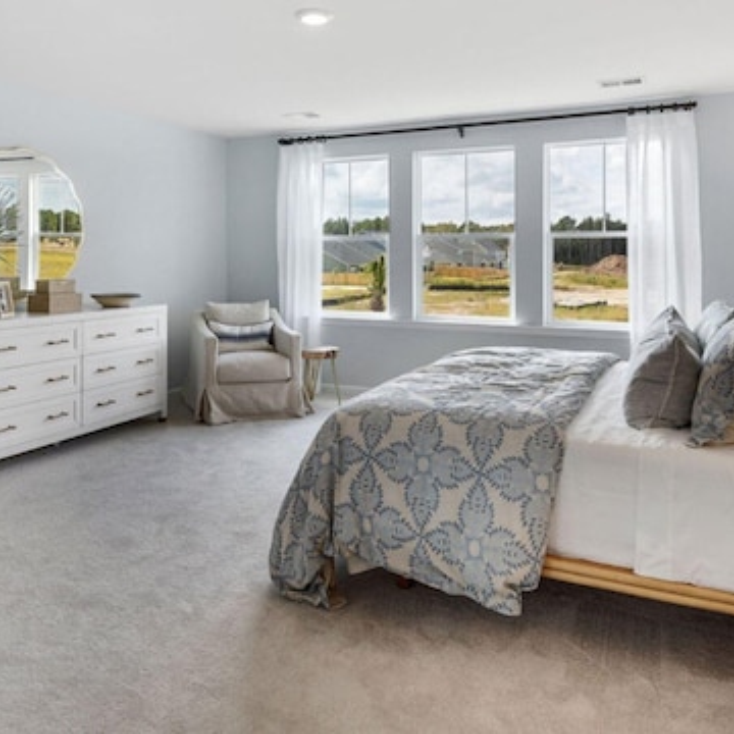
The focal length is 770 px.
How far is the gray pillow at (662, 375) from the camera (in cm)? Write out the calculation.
Opposite edges: (671, 306), (652, 429)
Actual size ≈ 38.7 cm
Size in pixels = √((671 - 652)² + (429 - 306)²) = 124 px
Distance from the camera = focal length × actual size / size in pixels = 770 × 38.7 / 124 = 240.3 cm
